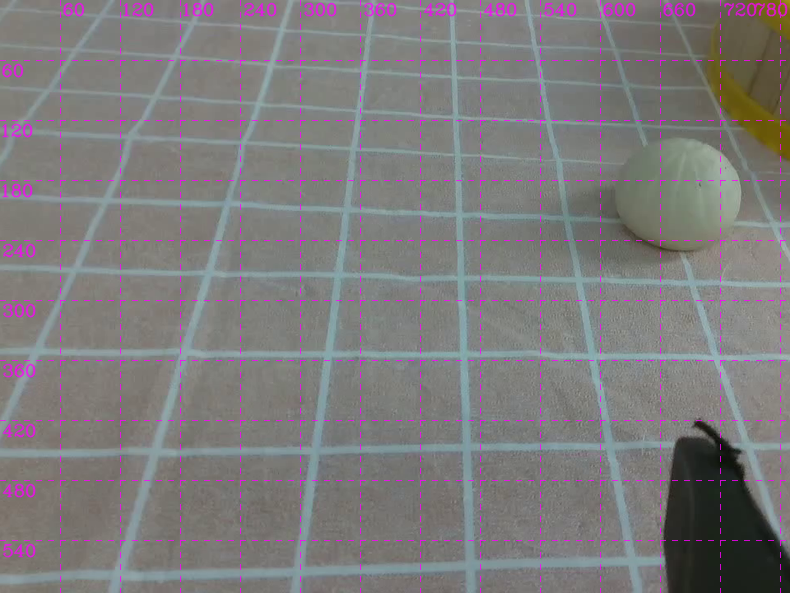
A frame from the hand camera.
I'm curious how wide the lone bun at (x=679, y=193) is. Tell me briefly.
About 5.1 cm.
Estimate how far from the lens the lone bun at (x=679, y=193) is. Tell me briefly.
Maybe 30.0 cm.
